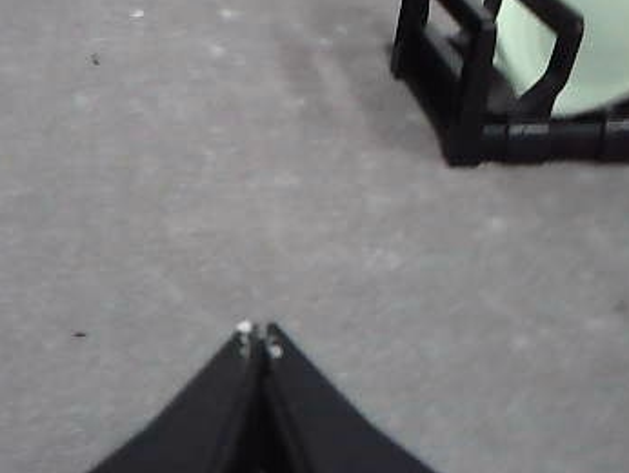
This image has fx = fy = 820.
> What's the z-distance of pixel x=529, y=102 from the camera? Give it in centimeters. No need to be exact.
around 43 cm
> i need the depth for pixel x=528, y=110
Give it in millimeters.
around 431 mm
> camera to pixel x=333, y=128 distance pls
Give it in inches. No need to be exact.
around 18 in
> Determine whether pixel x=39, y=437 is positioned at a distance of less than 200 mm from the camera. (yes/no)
no
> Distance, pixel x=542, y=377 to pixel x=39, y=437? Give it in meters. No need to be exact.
around 0.18 m
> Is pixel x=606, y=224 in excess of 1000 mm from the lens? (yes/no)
no
